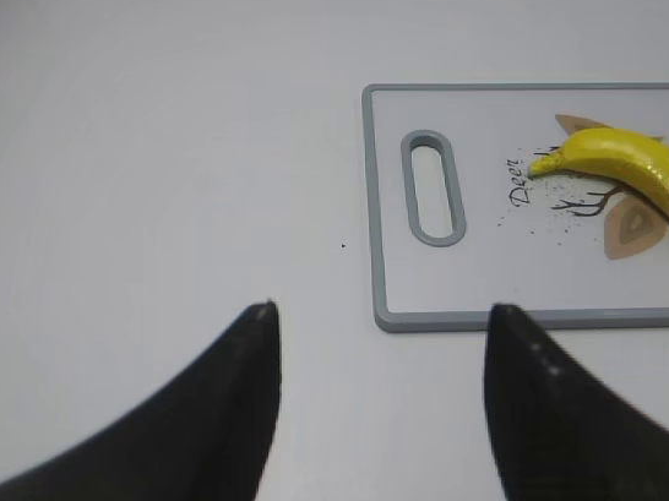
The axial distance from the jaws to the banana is 31.0 centimetres.
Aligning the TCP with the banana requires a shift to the right.
